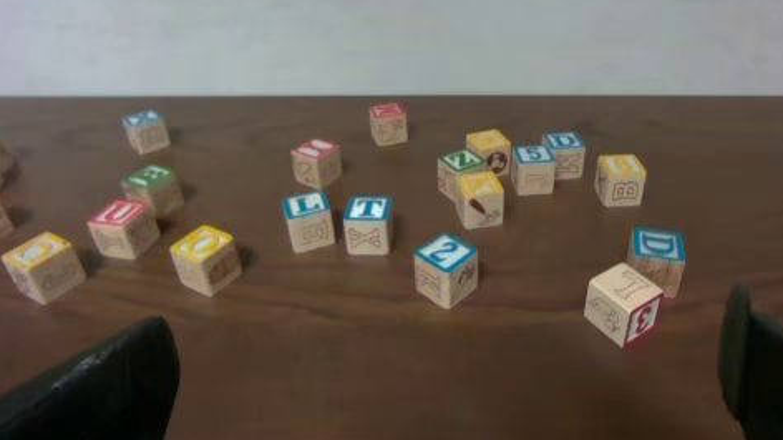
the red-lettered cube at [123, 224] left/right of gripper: Left
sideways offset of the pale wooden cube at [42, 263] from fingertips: 257 millimetres left
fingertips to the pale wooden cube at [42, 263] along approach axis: 210 millimetres
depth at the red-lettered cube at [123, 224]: 370 millimetres
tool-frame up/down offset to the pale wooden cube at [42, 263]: 123 millimetres down
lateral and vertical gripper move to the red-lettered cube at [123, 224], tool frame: 224 millimetres left, then 117 millimetres down
